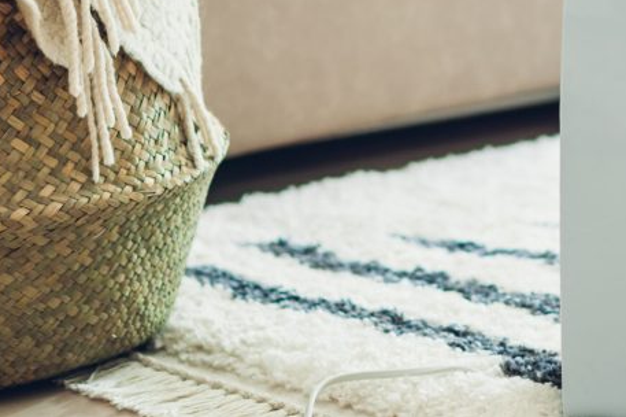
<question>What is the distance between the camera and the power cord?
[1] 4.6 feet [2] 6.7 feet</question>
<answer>1</answer>
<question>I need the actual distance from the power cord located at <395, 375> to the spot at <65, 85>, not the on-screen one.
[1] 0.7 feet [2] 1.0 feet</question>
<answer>2</answer>
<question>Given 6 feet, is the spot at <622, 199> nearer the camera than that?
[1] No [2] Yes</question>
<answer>2</answer>
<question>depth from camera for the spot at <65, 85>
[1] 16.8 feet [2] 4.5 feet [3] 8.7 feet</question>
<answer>2</answer>
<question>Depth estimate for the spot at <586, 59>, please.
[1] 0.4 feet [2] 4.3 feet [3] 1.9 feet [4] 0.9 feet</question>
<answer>2</answer>
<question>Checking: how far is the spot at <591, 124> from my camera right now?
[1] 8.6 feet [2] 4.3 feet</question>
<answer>2</answer>
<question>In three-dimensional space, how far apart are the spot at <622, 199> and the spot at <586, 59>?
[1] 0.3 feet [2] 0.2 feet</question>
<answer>1</answer>
